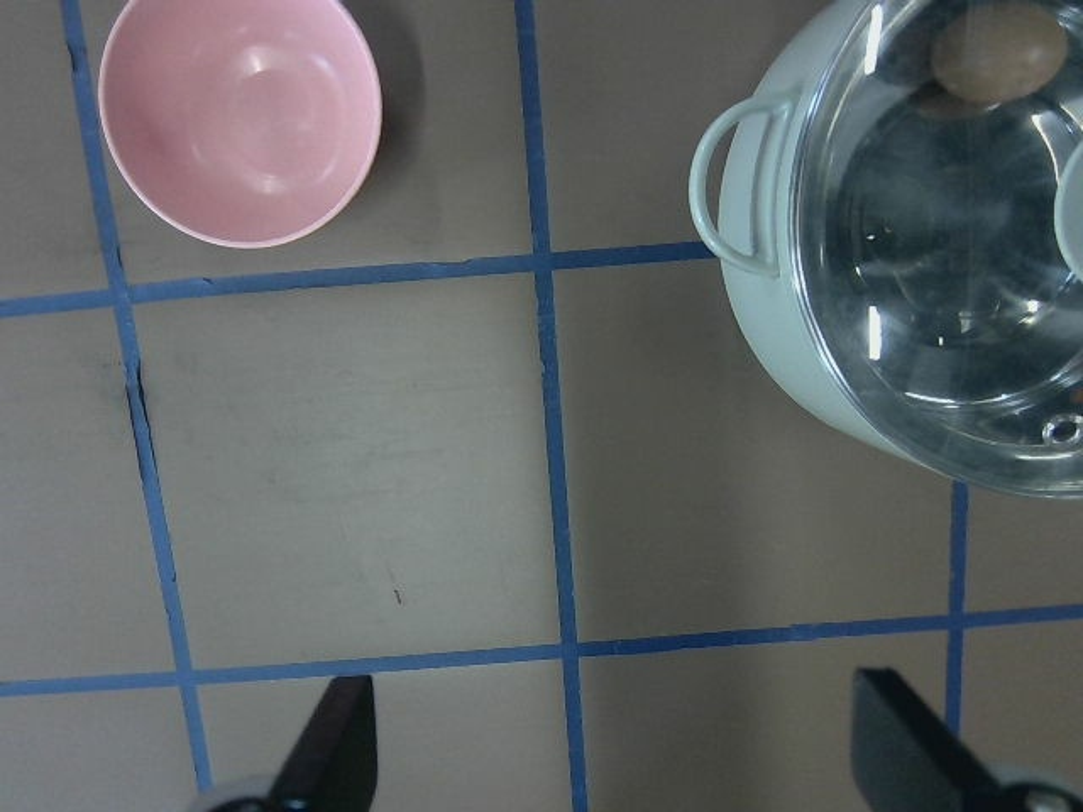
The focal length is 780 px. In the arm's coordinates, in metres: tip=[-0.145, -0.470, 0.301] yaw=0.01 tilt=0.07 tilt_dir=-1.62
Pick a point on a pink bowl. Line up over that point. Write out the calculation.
Pink bowl: pixel (242, 109)
Where the gripper would land: (569, 415)
Error right in the image ≈ -0.171 m
Error up in the image ≈ 0.169 m
Image right, in the arm's axes = (cos(yaw), sin(yaw)) = (cos(0.01), sin(0.01)) = (1.000, 0.010)
Image up, in the arm's axes = (-sin(yaw), cos(yaw)) = (-0.010, 1.000)
Move = error right × image right + error up × image up = -0.171 × (1.000, 0.010) + 0.169 × (-0.010, 1.000) = (-0.173, 0.167) m
Goal = tip + move = (-0.145, -0.470) + (-0.173, 0.167) = (-0.318, -0.303) m
Length of the move = √((-0.173)² + 0.167²) = 0.240 m
Lined up already (within 0.02 m)? 0.240 ≥ 0.02, so no
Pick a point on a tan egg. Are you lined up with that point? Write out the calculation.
Tan egg: pixel (999, 51)
Where the gripper would land: (569, 415)
Error right in the image ≈ 0.191 m
Error up in the image ≈ 0.178 m
Image right, in the arm's axes = (cos(yaw), sin(yaw)) = (cos(0.01), sin(0.01)) = (1.000, 0.010)
Image up, in the arm's axes = (-sin(yaw), cos(yaw)) = (-0.010, 1.000)
Move = error right × image right + error up × image up = 0.191 × (1.000, 0.010) + 0.178 × (-0.010, 1.000) = (0.189, 0.180) m
Goal = tip + move = (-0.145, -0.470) + (0.189, 0.180) = (0.044, -0.290) m
Length of the move = √(0.189² + 0.180²) = 0.261 m
Lined up (within 0.02 m)? 0.261 ≥ 0.02, so no
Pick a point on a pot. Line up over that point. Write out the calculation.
Pot: pixel (892, 232)
Where the gripper would land: (569, 415)
Error right in the image ≈ 0.165 m
Error up in the image ≈ 0.100 m
Image right, in the arm's axes = (cos(yaw), sin(yaw)) = (cos(0.01), sin(0.01)) = (1.000, 0.010)
Image up, in the arm's axes = (-sin(yaw), cos(yaw)) = (-0.010, 1.000)
Move = error right × image right + error up × image up = 0.165 × (1.000, 0.010) + 0.100 × (-0.010, 1.000) = (0.164, 0.102) m
Goal = tip + move = (-0.145, -0.470) + (0.164, 0.102) = (0.019, -0.368) m
Length of the move = √(0.164² + 0.102²) = 0.193 m
Lined up already (within 0.02 m)? 0.193 ≥ 0.02, so no
